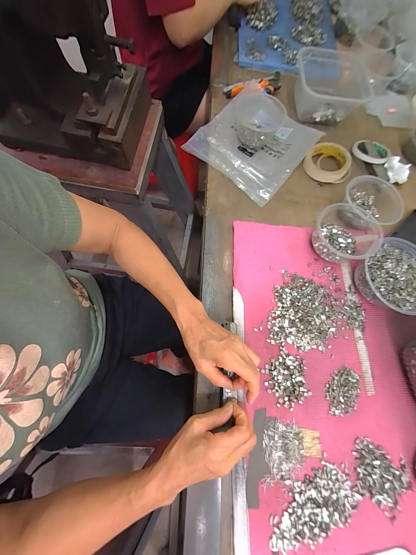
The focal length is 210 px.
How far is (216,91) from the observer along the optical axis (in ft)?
1.79

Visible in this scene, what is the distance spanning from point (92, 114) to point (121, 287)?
373mm

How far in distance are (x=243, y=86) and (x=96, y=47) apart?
32.4cm

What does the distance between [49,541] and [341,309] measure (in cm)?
51.4

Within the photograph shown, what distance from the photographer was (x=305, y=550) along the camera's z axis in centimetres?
28.5

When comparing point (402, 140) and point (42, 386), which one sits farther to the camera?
point (402, 140)

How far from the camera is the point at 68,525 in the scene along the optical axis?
244mm

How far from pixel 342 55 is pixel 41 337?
0.86 m

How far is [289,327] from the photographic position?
371mm

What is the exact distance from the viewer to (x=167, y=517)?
0.77 m

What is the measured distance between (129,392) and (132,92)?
66.0cm

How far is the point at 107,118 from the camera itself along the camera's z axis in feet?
1.39

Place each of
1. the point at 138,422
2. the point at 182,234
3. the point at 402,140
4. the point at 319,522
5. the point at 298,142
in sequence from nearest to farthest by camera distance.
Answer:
the point at 319,522
the point at 138,422
the point at 298,142
the point at 402,140
the point at 182,234

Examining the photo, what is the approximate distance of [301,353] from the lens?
36.2 centimetres

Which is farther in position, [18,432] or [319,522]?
[319,522]

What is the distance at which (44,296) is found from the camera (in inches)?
9.55

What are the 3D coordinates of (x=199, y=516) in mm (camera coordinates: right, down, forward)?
(-13, 332, 291)

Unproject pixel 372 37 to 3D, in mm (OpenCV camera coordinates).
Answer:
(505, -737, 642)

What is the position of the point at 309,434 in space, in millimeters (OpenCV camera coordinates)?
(158, 246, 328)

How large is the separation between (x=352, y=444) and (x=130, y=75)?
0.82 m

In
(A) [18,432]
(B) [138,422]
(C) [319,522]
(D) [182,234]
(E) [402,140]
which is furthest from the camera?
(D) [182,234]

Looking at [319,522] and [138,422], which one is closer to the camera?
[319,522]

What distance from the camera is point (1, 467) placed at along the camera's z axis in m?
0.21
